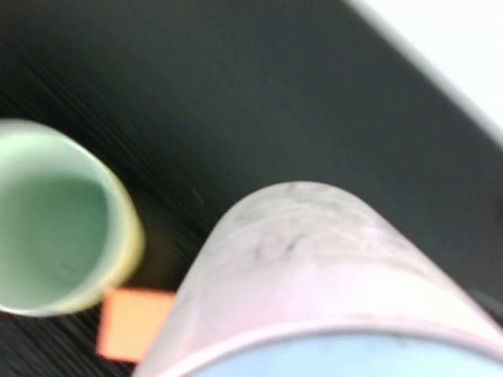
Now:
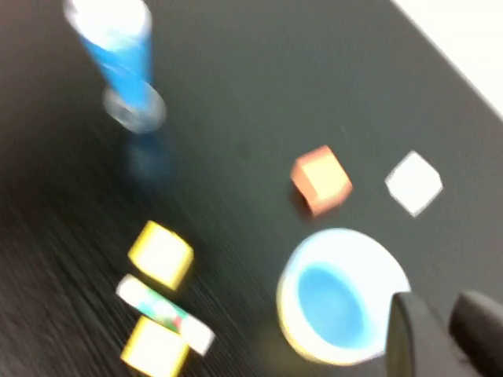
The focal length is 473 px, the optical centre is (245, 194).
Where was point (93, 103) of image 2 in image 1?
out of view
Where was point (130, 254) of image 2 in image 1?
out of view
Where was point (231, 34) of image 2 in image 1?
out of view
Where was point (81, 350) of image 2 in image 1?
out of view
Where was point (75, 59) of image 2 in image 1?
out of view
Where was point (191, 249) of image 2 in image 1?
out of view
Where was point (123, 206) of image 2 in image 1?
out of view
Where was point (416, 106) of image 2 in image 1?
[305, 97]
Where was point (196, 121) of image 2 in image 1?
out of view
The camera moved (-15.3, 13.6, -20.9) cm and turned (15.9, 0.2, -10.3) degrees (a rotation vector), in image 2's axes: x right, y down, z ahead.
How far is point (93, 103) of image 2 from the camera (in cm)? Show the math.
In image 1: out of view, so can't triangulate
Depth ≈ 50.8 cm
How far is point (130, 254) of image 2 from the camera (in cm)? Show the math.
In image 1: out of view, so can't triangulate
Depth ≈ 44.0 cm
